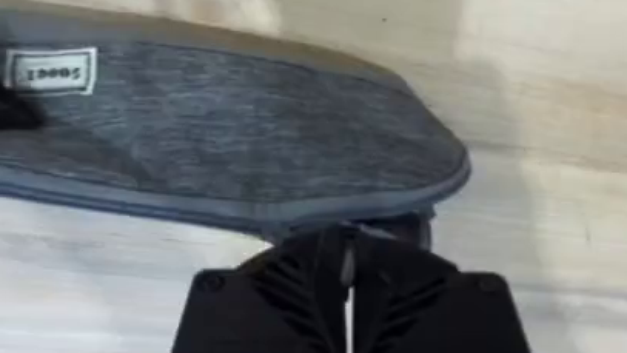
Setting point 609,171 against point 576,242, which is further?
point 576,242

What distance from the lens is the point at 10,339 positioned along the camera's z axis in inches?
14.48

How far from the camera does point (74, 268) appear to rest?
0.34 meters

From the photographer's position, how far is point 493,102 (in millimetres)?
295

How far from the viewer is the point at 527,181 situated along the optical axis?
31.6cm

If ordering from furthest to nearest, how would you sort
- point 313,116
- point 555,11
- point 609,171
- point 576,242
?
point 576,242, point 609,171, point 555,11, point 313,116

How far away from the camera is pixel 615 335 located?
0.37m

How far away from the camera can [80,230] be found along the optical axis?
1.087ft

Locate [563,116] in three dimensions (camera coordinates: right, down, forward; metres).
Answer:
(0.134, -0.032, 0.298)

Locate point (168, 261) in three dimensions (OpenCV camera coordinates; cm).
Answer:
(-8.6, 5.1, 34.1)

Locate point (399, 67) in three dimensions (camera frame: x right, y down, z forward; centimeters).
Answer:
(4.4, -5.5, 28.7)

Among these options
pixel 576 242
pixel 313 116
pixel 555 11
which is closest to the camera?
pixel 313 116

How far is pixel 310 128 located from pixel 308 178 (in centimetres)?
2.1

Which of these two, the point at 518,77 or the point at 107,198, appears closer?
the point at 107,198

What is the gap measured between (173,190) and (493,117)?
174mm

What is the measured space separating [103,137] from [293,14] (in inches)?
4.25

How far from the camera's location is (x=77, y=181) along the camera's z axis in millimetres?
212

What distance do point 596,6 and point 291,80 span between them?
0.16 metres

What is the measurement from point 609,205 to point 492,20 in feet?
0.45

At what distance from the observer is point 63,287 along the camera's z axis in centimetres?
35.0

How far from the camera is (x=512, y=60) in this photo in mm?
285

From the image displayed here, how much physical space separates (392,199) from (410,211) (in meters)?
0.01

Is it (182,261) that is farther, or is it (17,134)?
(182,261)
